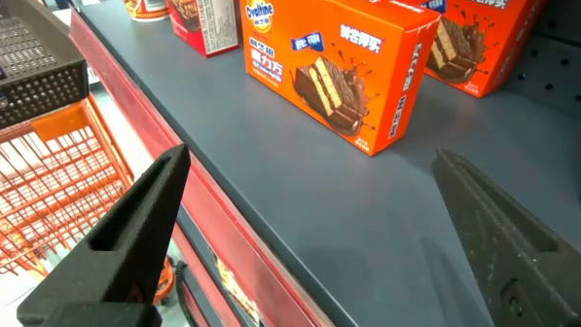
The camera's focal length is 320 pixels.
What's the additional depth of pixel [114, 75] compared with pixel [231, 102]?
Around 73 millimetres
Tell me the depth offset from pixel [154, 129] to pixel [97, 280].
Around -228 millimetres
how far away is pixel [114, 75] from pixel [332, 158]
Around 282 millimetres
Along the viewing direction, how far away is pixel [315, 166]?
Around 233 millimetres
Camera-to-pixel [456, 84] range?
Around 299 millimetres
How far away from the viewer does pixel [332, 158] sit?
Around 239 millimetres
